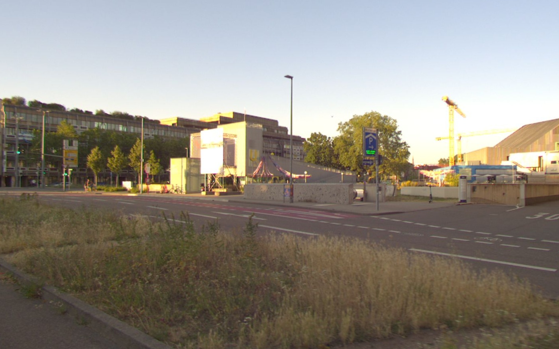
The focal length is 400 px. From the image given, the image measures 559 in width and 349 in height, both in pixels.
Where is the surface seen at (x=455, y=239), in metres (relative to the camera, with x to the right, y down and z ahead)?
(4.97, 1.78, 10.92)

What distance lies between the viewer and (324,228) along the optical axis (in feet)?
43.0

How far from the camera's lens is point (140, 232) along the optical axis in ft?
31.9

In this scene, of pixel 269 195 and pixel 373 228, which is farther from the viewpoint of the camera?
pixel 269 195

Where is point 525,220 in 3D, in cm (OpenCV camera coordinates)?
(1054, 192, 1641)

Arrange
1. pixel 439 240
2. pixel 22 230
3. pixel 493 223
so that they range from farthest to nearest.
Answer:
pixel 493 223 > pixel 439 240 > pixel 22 230

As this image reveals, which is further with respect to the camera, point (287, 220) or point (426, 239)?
point (287, 220)

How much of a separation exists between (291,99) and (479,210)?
1402 cm

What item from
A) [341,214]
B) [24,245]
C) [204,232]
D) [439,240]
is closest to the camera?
[24,245]

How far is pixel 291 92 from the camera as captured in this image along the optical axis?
1097 inches

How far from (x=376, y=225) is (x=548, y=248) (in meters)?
6.01

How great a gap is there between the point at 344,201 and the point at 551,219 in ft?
44.9

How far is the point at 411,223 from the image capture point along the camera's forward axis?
15.3 meters

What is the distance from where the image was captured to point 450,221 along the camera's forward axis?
1635cm

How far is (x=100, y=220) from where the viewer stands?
1042cm

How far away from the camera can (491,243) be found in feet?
33.4

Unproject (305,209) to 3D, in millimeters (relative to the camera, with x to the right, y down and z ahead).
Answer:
(1567, 1979, 23670)

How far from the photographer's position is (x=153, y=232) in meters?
9.83

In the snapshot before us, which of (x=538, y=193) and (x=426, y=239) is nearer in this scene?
(x=426, y=239)

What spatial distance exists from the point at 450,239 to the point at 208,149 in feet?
116

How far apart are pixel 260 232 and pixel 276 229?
1.14 metres

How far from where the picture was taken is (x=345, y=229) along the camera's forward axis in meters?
12.8

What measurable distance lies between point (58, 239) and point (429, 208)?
65.2 feet
